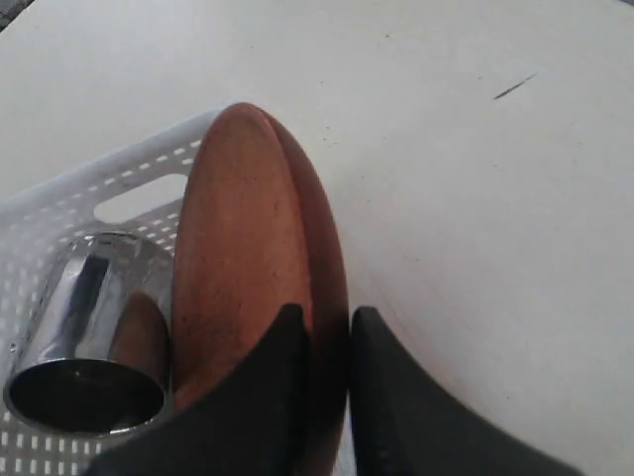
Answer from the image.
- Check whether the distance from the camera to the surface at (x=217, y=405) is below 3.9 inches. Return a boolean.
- True
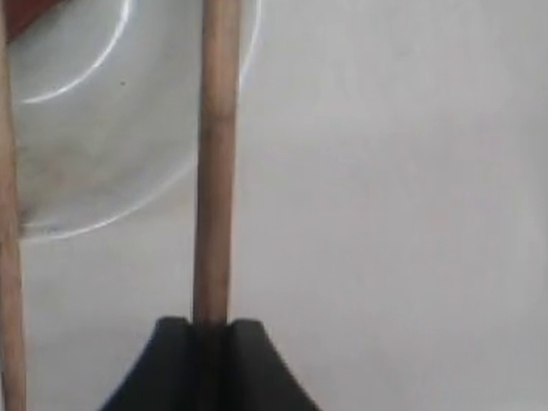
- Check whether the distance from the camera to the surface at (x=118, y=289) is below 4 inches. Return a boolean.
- False
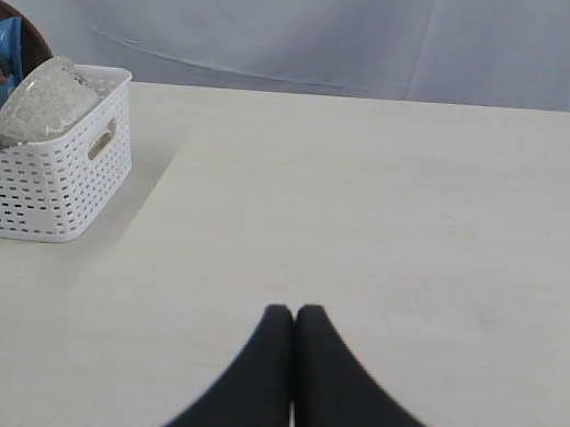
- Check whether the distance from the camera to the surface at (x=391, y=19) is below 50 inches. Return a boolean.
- True
